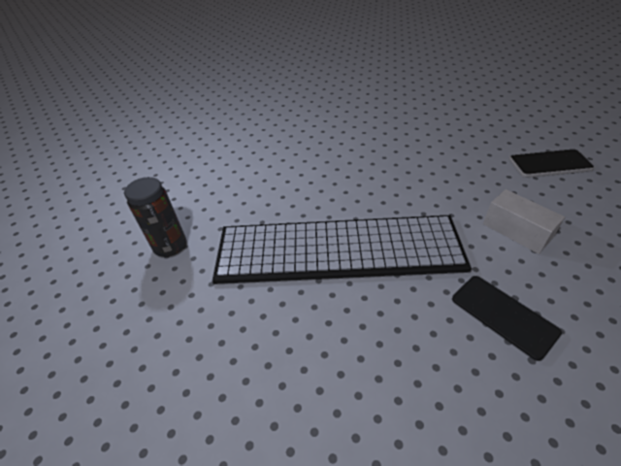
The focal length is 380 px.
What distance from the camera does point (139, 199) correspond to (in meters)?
0.597

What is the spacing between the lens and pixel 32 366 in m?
0.563

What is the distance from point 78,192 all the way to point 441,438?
2.802ft

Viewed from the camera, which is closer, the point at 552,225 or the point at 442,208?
the point at 552,225

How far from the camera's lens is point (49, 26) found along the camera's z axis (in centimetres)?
171.4

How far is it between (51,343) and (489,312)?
2.210 ft

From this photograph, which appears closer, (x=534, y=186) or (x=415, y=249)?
(x=415, y=249)

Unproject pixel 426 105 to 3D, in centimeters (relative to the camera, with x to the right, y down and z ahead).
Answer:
(31.5, -34.7, 103.1)

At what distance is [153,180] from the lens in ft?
2.059

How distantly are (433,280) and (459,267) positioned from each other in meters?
0.048

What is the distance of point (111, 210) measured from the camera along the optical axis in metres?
0.801

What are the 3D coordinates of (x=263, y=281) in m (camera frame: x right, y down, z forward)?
(-0.080, 0.081, 0.642)

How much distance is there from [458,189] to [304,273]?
38.2cm

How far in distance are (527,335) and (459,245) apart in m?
0.179

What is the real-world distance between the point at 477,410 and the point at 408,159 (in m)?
0.547

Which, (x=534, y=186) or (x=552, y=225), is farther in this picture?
(x=534, y=186)

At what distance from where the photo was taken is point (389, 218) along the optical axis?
2.348ft

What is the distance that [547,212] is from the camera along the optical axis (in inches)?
25.43

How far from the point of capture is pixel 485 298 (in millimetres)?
590

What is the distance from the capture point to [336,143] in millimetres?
928

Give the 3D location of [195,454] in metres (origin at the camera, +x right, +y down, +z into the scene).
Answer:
(-0.142, 0.274, 0.468)
